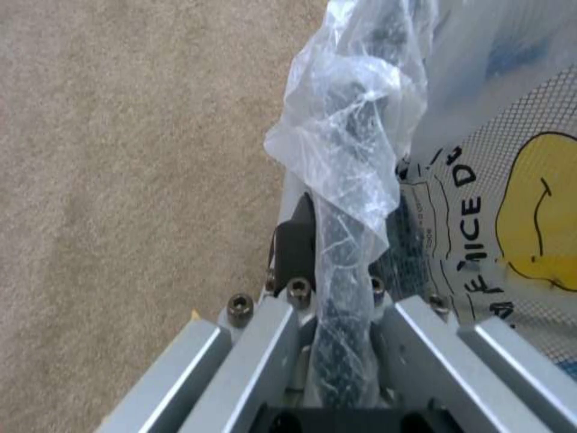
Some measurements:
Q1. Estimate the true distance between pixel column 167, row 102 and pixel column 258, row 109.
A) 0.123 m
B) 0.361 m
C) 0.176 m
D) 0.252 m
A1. A)

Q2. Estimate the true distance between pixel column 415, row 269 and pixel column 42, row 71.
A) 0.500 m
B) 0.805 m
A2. A)

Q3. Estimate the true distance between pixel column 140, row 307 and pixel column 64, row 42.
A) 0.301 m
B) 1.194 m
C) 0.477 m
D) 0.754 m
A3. A)

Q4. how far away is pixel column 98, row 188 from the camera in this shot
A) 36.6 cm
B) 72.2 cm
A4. A)

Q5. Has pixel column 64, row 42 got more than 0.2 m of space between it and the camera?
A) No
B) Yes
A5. B)

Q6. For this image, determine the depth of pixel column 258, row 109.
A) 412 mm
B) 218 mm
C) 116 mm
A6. A)

